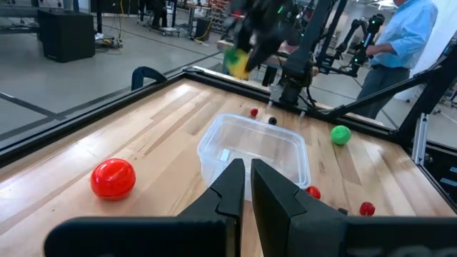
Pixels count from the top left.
To line the gripper up with the small red fruit seen at <367, 207>, it should move 215 millimetres to the right and 192 millimetres down.
The small red fruit seen at <367, 207> lies at roughly 377 millimetres from the camera.
